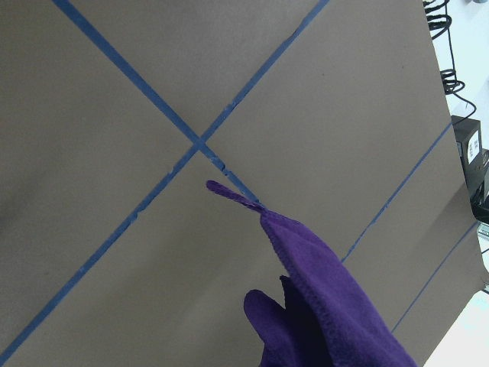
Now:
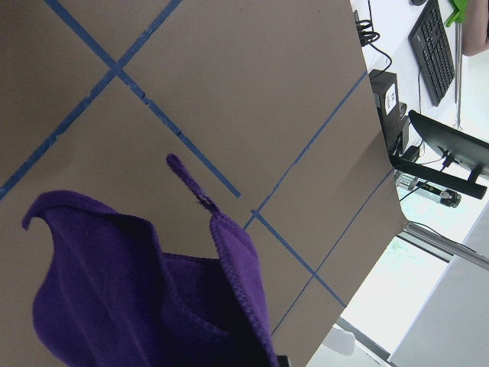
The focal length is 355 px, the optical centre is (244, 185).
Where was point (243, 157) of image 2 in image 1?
[319, 221]
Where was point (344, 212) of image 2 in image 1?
[423, 270]
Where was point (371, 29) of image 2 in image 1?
[454, 77]
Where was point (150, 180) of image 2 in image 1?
[225, 251]
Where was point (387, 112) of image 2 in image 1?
[470, 161]
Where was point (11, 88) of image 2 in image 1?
[98, 170]
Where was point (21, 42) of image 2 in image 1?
[111, 126]
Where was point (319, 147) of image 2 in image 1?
[398, 205]
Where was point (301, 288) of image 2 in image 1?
hidden
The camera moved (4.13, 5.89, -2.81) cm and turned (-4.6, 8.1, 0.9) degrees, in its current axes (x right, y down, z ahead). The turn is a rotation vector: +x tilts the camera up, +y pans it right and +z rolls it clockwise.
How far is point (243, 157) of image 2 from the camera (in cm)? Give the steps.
Same point in image 1: (319, 221)
Lens distortion: small
With the camera's turn undone = (319, 221) rotated by (4.6, -8.1, -0.9) degrees = (268, 191)
Shift in y = 191 - 157 = 34 px
Pixels from centre = 191 - 185 = 6 px
Depth = (focal length * move down - pixels from centre * move ahead) / shift = (355 * 5.89 - 6 * (-2.81)) / 34 = (2090.95 - (-16.86)) / 34 = 2107.81 / 34 = 62.0 cm
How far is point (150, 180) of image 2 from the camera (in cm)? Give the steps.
Same point in image 1: (225, 251)
Lens distortion: small
With the camera's turn undone = (225, 251) rotated by (4.6, -8.1, -0.9) degrees = (175, 223)
Shift in y = 223 - 180 = 43 px
Pixels from centre = 223 - 185 = 38 px
Depth = (focal length * move down - pixels from centre * move ahead) / shift = (355 * 5.89 - 38 * (-2.81)) / 43 = (2090.95 - (-106.78)) / 43 = 2197.73 / 43 = 51.1 cm
